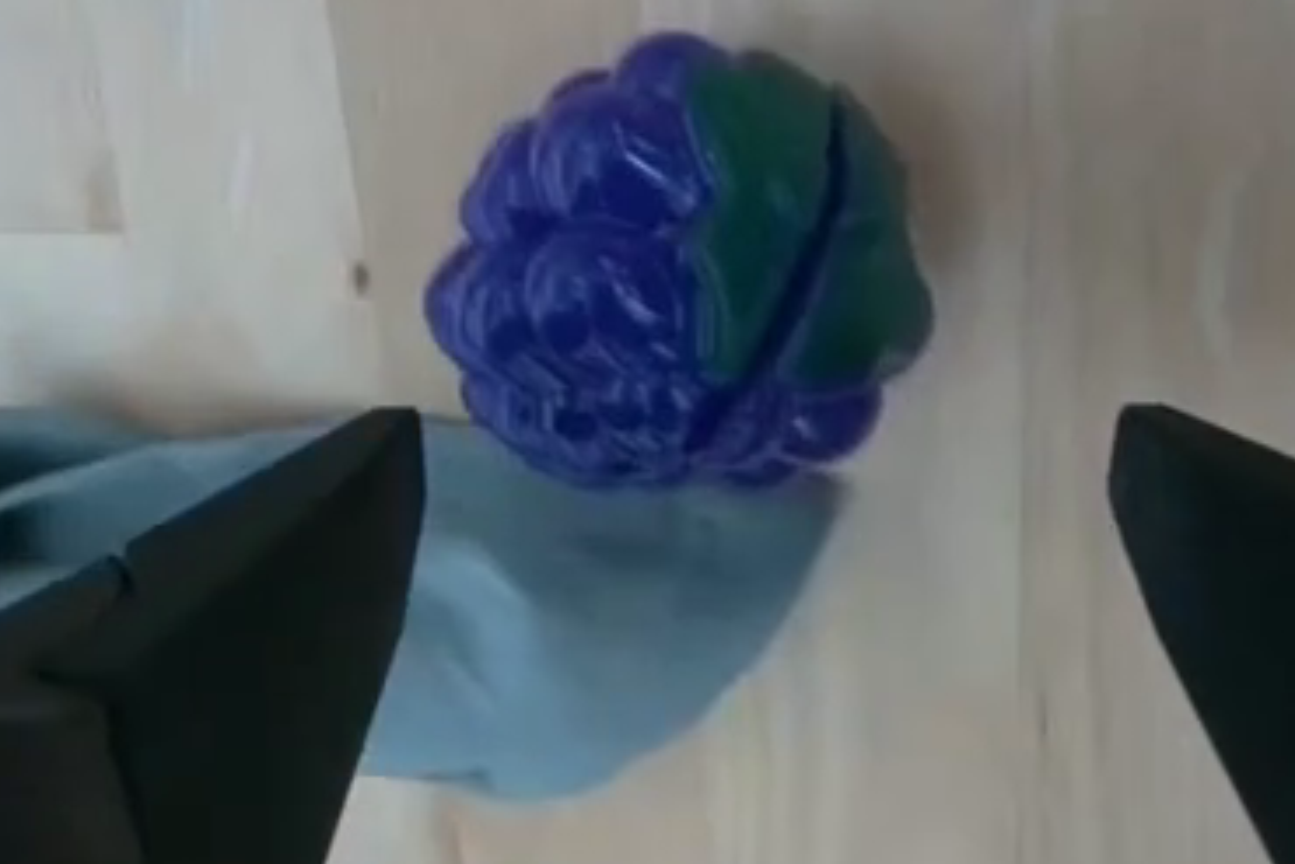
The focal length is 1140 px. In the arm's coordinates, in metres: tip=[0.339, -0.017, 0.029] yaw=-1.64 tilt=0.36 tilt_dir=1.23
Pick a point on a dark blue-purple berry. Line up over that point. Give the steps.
Dark blue-purple berry: at (673, 260)
Spot straight below the gripper: (779, 466)
Offset right in the image: about -0.010 m
Offset up in the image: about 0.021 m
Image right, in the arm's axes = (cos(yaw), sin(yaw)) = (cos(-1.64), sin(-1.64)) = (-0.069, -0.998)
Image up, in the arm's axes = (-sin(yaw), cos(yaw)) = (0.998, -0.069)
Move = offset right * image right + offset up * image up = -0.010 * (-0.069, -0.998) + 0.021 * (0.998, -0.069) = (0.022, 0.009) m
Target = tip + move = (0.339, -0.017) + (0.022, 0.009) = (0.361, -0.008) m
Distance to move = sqrt(0.022^2 + 0.009^2) = 0.024 m
Already lined up (within 0.02 m)? 0.024 >= 0.02, so no
